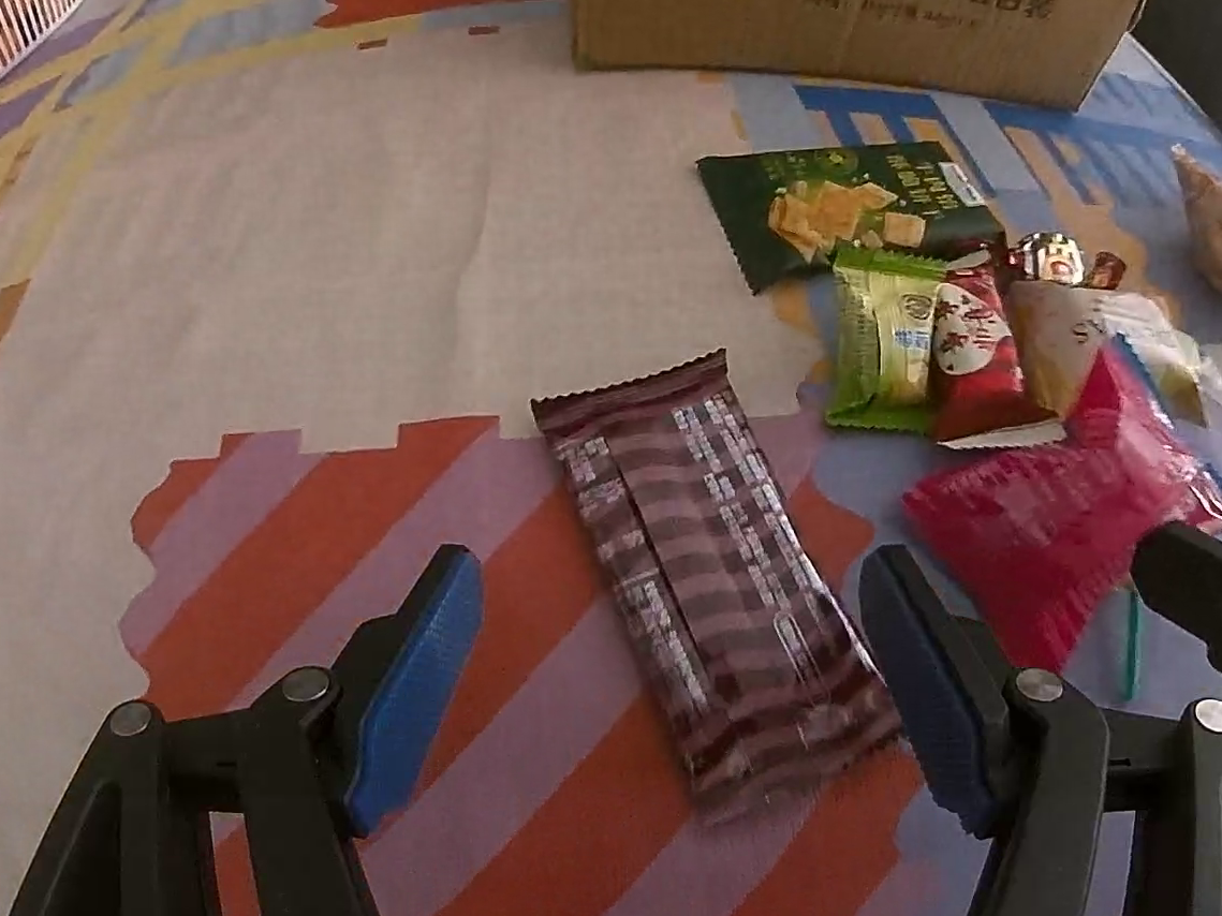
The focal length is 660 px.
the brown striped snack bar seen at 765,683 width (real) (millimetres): 39
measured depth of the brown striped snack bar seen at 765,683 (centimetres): 11.6
